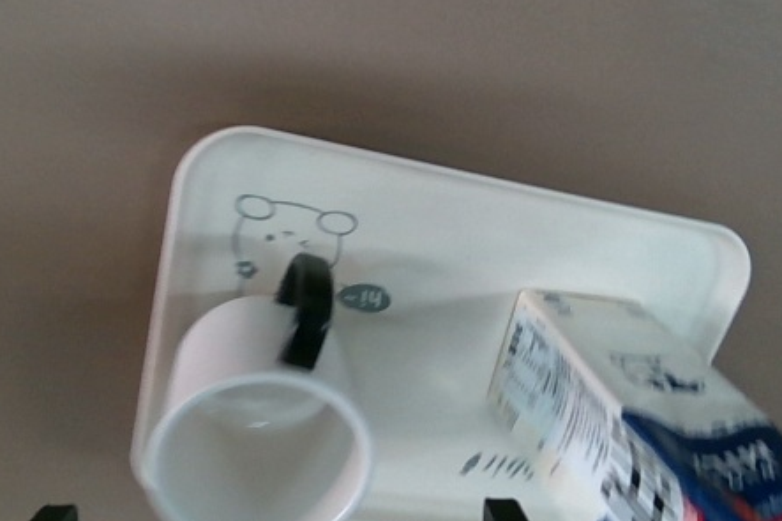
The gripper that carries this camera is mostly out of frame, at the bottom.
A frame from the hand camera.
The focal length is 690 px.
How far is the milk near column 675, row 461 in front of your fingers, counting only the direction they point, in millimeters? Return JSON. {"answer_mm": 85}
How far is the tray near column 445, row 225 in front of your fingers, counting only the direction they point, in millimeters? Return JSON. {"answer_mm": 188}
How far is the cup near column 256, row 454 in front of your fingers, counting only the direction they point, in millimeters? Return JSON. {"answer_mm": 194}
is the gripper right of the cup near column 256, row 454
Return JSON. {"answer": true}
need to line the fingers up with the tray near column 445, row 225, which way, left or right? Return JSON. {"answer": "right"}
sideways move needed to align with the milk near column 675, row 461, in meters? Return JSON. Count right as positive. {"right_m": 0.138}
